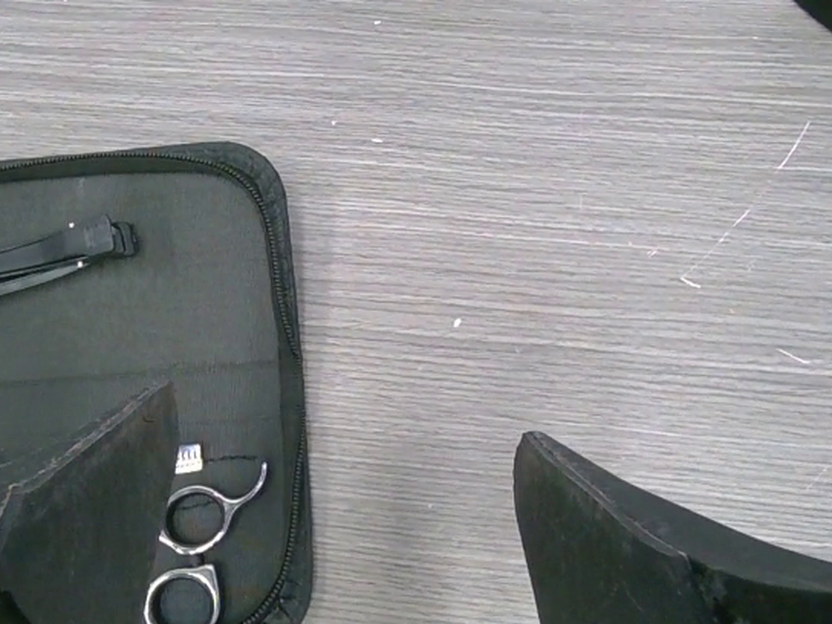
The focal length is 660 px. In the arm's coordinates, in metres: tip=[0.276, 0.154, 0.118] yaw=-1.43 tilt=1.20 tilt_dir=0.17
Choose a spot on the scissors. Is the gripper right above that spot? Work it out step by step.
Scissors: at (195, 536)
Where the gripper would land: (363, 501)
Error right in the picture ≈ -0.061 m
Error up in the picture ≈ -0.013 m
Picture right, in the arm's axes = (cos(yaw), sin(yaw)) = (cos(-1.43), sin(-1.43)) = (0.140, -0.990)
Picture up, in the arm's axes = (-sin(yaw), cos(yaw)) = (0.990, 0.140)
Move = error right × picture right + error up × picture up = -0.061 × (0.140, -0.990) + (-0.013) × (0.990, 0.140) = (-0.021, 0.059) m
Target = tip + move = (0.276, 0.154) + (-0.021, 0.059) = (0.255, 0.213) m
Distance to move = √((-0.021)² + 0.059²) = 0.063 m
Lined up (within 0.02 m)? 0.063 ≥ 0.02, so no
